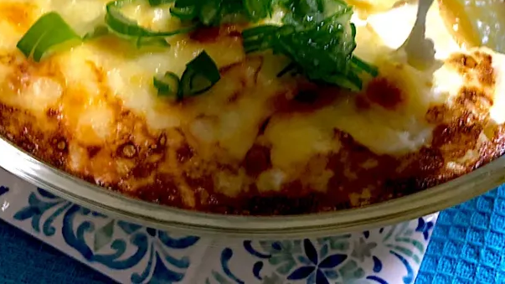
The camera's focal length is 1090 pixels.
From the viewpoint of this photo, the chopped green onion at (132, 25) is 35.2 centimetres away.
